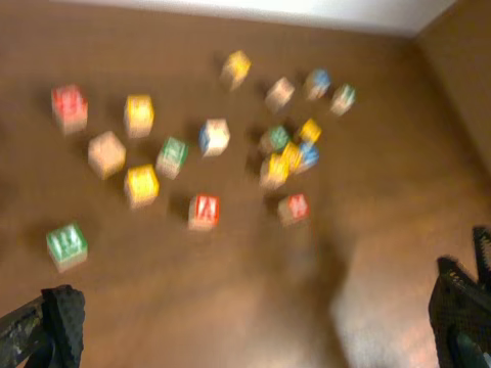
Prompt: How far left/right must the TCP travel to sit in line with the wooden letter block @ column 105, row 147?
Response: That's 6.5 in left.

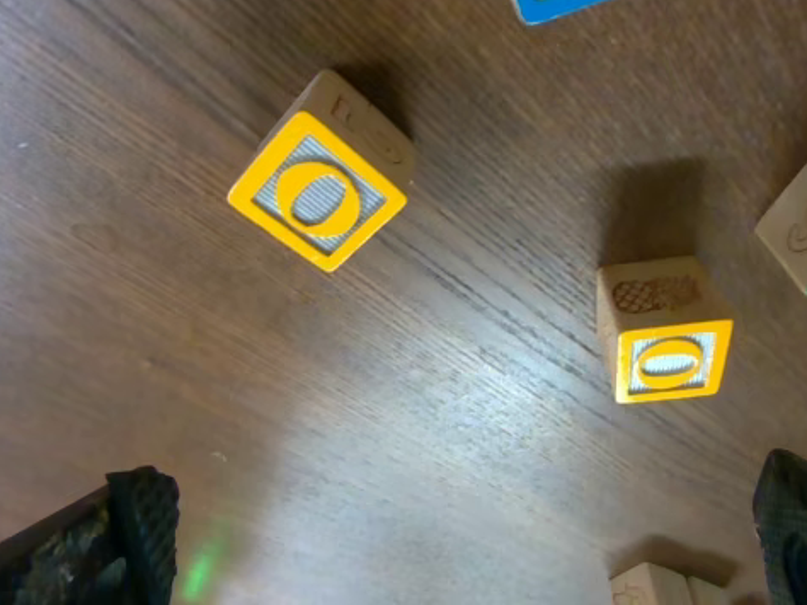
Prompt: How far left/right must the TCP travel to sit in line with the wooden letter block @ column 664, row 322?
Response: That's 2.3 in right.

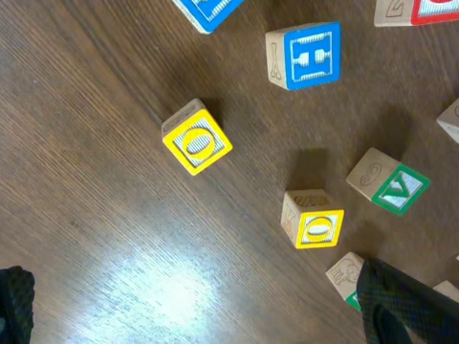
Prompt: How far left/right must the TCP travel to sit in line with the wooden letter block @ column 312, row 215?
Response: That's 3.3 in right.

